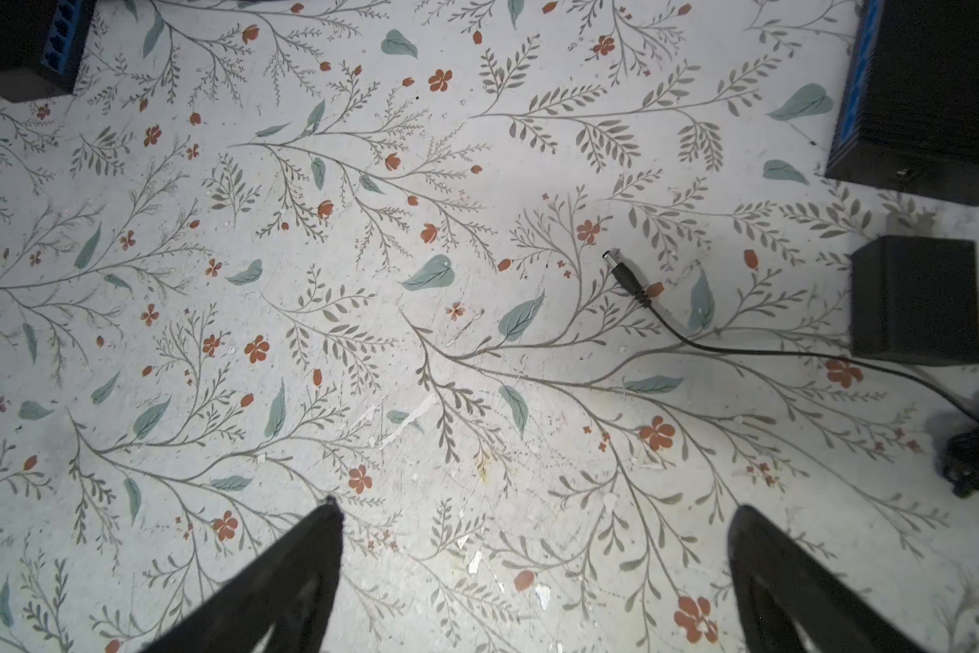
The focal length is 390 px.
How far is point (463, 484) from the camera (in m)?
0.207
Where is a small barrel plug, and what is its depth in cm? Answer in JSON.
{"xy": [623, 275], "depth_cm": 20.7}
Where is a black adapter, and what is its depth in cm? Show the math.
Position in the image: (914, 298)
Edges: (923, 365), (925, 237)
Apparent size = √((925 - 923)² + (365 - 237)²) = 128 px
Actual size ≈ 5.1 cm
Depth = focal length × actual size / apparent size = 390 × 5.1 / 128 = 15.5 cm
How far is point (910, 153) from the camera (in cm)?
17.5
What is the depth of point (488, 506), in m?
0.202
